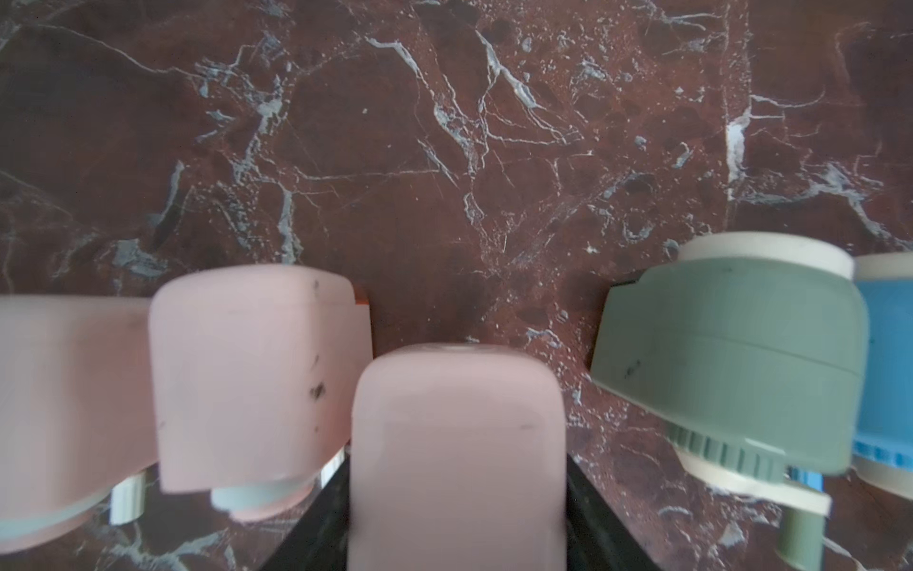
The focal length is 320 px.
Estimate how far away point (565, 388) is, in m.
0.176
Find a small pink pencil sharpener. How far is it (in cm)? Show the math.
Pixel: (261, 334)
Opposite edges: (255, 265), (273, 515)
Apparent span = √((273 − 255)² + (515 − 265)²) = 251 px
True span ≈ 7.6 cm
Distance = focal length × true span ÷ apparent span = 320 × 7.6 ÷ 251 = 9.7 cm
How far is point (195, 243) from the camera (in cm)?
18.0
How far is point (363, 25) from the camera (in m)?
0.191
